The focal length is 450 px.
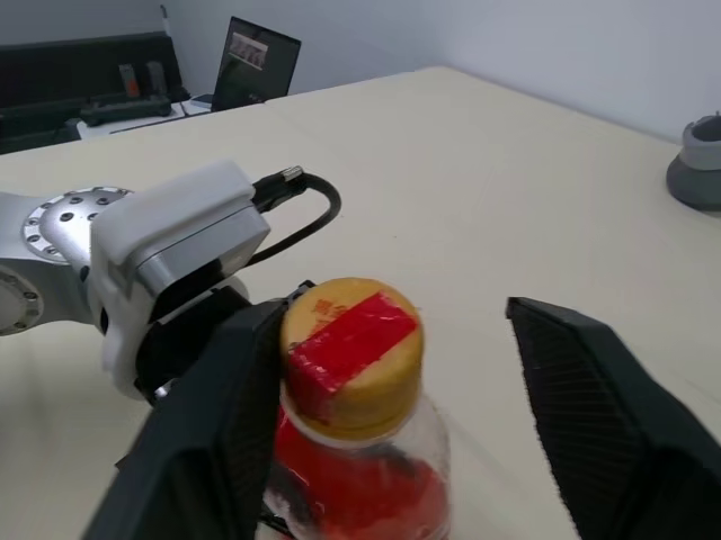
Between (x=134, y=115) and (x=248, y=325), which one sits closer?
(x=248, y=325)

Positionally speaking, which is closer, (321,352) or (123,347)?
(321,352)

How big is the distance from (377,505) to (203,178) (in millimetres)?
101

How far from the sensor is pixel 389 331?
0.087 metres

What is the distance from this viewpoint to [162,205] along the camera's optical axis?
12.3 centimetres

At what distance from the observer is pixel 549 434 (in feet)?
0.269

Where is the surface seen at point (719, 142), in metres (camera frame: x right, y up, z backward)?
(0.342, 0.120, -0.412)

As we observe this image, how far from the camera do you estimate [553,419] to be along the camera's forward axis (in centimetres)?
8.0

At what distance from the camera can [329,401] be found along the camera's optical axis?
0.264 ft

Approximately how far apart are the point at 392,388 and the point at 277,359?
2.4 cm

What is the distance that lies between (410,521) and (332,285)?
71 millimetres

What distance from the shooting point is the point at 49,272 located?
192mm

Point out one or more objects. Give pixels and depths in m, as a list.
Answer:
- yellowish cap [350, 354]: 0.083 m

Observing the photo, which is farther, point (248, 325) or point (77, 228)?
point (77, 228)

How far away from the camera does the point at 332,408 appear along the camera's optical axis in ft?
0.268

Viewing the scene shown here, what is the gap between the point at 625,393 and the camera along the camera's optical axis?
0.064 metres

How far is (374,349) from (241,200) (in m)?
0.071

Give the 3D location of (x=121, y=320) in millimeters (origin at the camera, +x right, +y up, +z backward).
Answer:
(-79, -17, -149)
